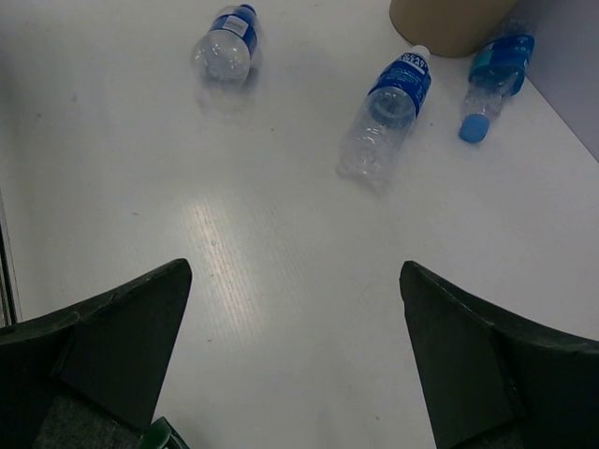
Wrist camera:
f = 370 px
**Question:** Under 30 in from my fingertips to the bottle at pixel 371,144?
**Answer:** Yep.

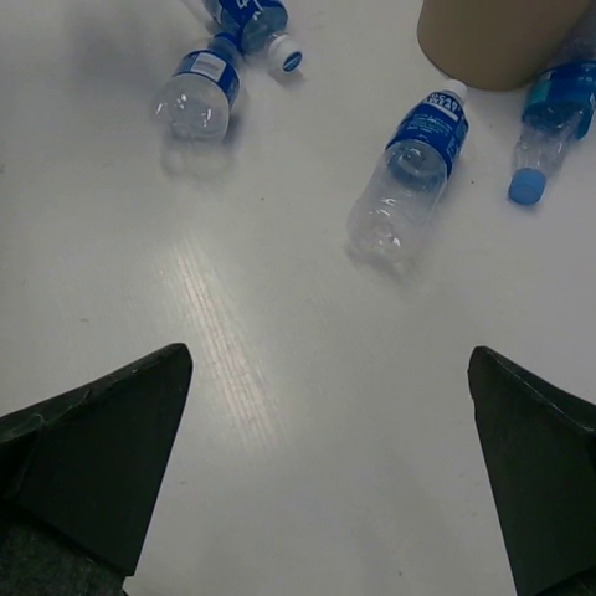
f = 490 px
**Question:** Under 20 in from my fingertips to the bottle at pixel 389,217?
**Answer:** Yep.

